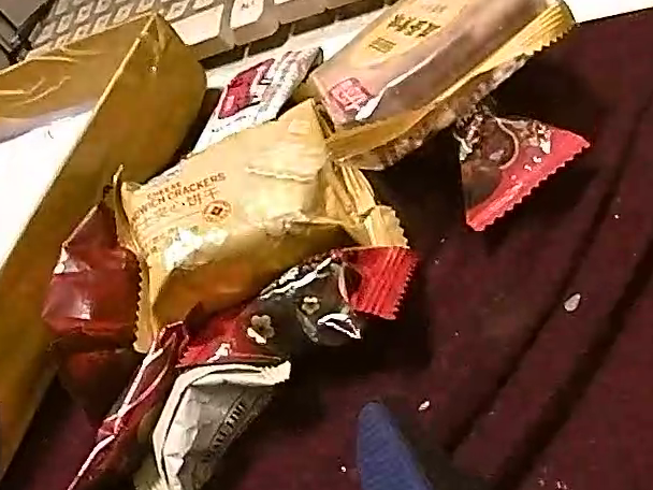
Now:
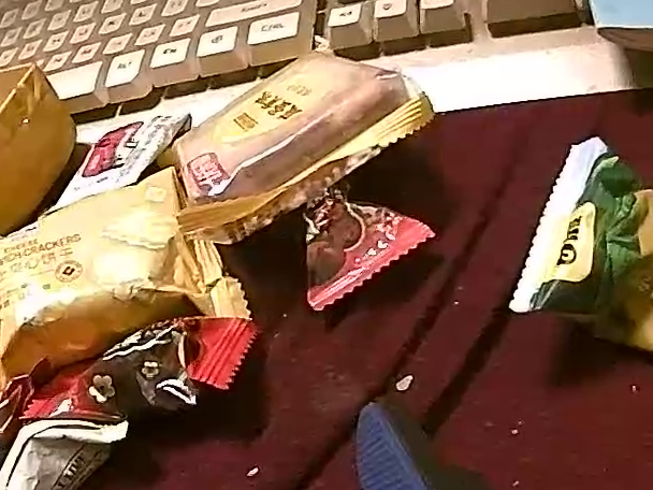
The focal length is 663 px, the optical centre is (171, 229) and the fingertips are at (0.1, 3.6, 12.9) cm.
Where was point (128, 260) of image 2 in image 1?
[277, 195]
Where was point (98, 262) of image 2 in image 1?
[246, 200]
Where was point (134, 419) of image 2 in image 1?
[298, 358]
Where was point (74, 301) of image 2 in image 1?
[225, 241]
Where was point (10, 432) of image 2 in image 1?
[164, 384]
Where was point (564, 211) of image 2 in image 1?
out of view
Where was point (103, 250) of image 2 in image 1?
[251, 187]
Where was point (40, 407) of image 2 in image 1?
[196, 354]
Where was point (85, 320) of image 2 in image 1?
[237, 260]
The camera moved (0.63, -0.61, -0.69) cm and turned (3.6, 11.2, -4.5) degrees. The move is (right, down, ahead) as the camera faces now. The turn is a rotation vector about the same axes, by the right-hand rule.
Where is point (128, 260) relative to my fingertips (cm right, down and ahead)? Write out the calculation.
In image 1: (277, 195)
Lens distortion: small
Without the rotation = (277, 195) rotated by (-3.6, -11.2, 4.5) degrees = (147, 240)
Disparity in y = 240 - 260 = -20 px
Pixels from centre = 240 - 229 = 11 px
Depth = (focal length * move down - pixels from centre * move ahead) / disparity = (663 * (-0.61) - 11 * (-0.69)) / (-20) = (-404.43 - (-7.59)) / (-20) = -396.84 / (-20) = 19.8 cm
Right of the camera = (x - centre x) * depth / focal length = (128 - 171) * 19.8 / 663 = -1.3 cm
Down from the camera = (y - centre y) * depth / focal length = (260 - 229) * 19.8 / 663 = 0.9 cm
From the fingertips = (right, down, depth) - fingertips = (-1.3, 0.9, 19.8) - (0.1, 3.6, 12.9) = (-1.4, -2.7, 6.9) cm
Between the fingers? no
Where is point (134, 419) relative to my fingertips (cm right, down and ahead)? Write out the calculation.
In image 1: (298, 358)
Lens distortion: too large to triangulate
Depth by eye ≈ 16.9 cm
Right of the camera ≈ -1.0 cm
Down from the camera ≈ 5.0 cm
From the fingertips = (right, down, depth) - fingertips = (-1.0, 5.0, 16.9) - (0.1, 3.6, 12.9) = (-1.1, 1.4, 4.0) cm
Between the fingers? no
